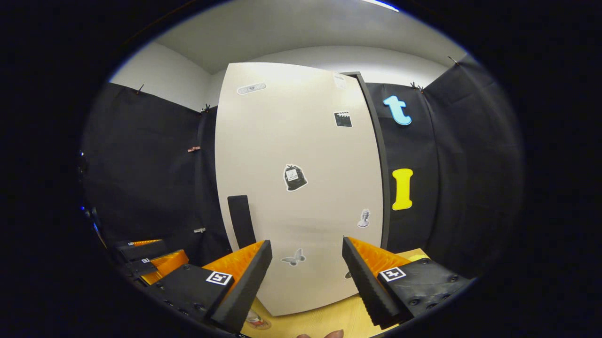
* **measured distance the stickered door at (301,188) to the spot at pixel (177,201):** 106 centimeters.
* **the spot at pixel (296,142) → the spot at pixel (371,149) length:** 18 centimeters.
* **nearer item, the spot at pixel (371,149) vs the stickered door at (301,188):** The stickered door at (301,188).
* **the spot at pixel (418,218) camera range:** 78 centimeters.
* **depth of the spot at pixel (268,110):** 26 centimeters.
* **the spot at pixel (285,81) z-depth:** 28 centimeters.
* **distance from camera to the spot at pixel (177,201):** 80 centimeters.
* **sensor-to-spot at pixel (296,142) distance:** 28 centimeters.
